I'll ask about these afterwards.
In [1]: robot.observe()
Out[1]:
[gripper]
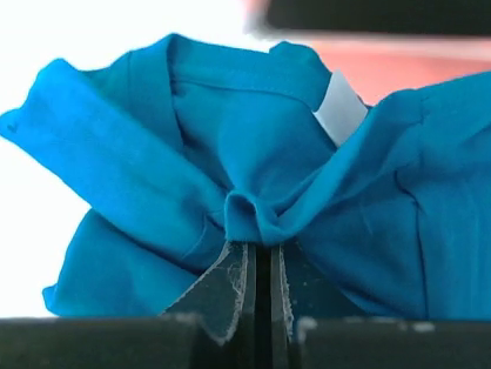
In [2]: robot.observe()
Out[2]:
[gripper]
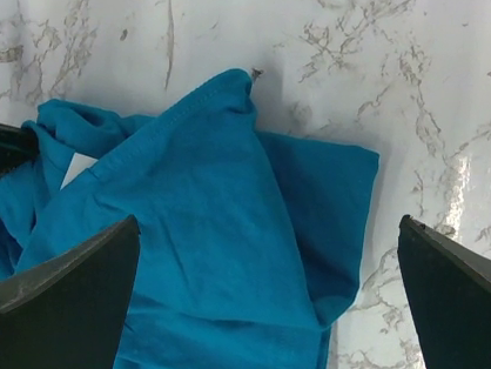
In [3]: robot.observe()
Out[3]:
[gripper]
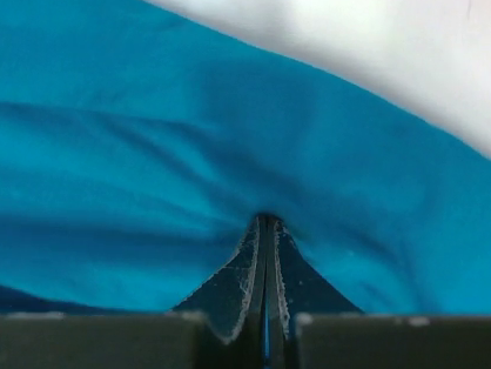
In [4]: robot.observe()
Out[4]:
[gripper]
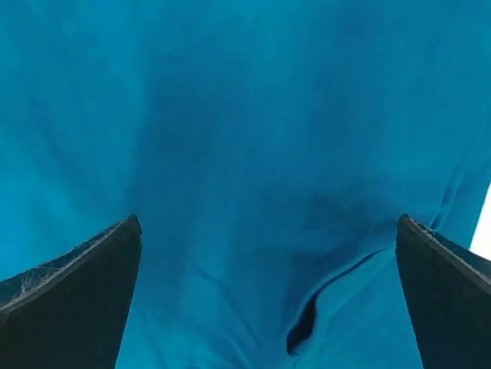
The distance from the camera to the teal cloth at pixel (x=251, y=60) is 0.174 m.
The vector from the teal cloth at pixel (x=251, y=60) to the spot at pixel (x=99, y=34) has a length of 0.057 m.
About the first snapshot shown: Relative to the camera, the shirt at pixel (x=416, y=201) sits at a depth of 0.153 m.
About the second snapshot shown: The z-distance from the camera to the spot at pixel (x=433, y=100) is 0.221 m.
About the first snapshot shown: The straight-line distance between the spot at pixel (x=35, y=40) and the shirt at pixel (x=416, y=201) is 0.600 m.
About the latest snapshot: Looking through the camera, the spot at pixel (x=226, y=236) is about 0.182 m away.
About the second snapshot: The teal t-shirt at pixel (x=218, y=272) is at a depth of 0.216 m.
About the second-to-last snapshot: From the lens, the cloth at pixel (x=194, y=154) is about 0.137 m away.
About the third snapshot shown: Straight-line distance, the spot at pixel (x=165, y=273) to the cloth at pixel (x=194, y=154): 0.042 m.
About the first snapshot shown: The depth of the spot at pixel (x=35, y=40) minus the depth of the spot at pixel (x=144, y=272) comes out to 0.455 m.
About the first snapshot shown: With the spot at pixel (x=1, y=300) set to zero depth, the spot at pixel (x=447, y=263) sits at -0.575 m.
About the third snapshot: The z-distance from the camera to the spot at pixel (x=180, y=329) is 0.034 m.
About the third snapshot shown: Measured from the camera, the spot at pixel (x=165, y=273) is 0.151 m away.
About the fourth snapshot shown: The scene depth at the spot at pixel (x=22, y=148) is 0.173 m.
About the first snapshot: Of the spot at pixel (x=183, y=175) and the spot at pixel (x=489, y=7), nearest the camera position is the spot at pixel (x=183, y=175).
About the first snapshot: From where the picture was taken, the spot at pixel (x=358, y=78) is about 0.333 m away.
